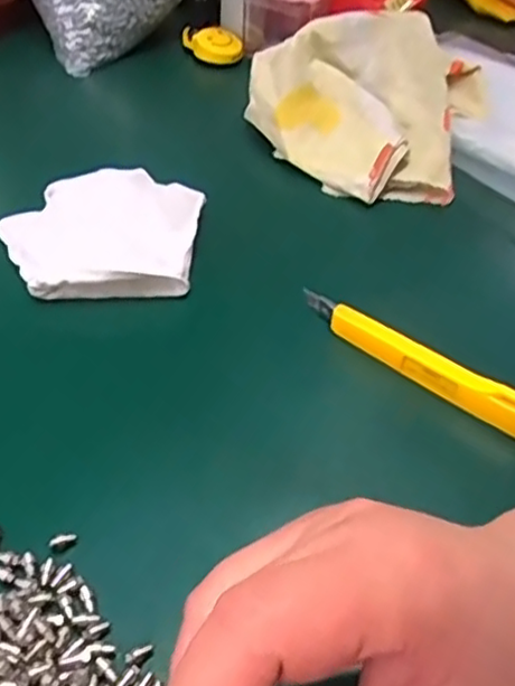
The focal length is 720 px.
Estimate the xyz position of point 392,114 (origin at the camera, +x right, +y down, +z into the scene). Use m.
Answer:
(0.095, -0.161, 0.497)

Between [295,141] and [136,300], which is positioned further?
[295,141]

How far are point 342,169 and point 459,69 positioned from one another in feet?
0.51

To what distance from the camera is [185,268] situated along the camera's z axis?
400 millimetres

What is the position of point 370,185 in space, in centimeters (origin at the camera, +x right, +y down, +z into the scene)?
(7.4, -10.4, 46.7)

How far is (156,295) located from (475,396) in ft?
0.58

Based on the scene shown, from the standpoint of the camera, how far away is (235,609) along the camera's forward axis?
15.4cm

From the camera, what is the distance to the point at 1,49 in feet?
2.00

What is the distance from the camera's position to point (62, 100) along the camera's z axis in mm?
623

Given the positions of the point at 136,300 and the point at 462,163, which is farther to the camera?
the point at 462,163

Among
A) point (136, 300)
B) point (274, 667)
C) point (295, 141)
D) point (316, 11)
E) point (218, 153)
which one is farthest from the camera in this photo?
point (316, 11)

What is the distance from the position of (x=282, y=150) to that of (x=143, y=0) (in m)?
0.22

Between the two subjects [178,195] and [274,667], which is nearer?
[274,667]

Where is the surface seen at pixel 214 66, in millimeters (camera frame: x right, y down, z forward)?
(-38, -242, 620)

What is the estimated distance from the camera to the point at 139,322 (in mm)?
397

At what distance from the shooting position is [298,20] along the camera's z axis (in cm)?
59.5

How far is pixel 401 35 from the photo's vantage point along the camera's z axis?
52.5 centimetres

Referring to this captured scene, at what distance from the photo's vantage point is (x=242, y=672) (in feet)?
0.48

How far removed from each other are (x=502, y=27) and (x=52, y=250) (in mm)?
589

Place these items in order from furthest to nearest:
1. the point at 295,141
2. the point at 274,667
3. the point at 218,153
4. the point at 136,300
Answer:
the point at 218,153
the point at 295,141
the point at 136,300
the point at 274,667

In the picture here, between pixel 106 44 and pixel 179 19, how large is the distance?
0.10 m

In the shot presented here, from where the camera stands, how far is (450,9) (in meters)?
0.81
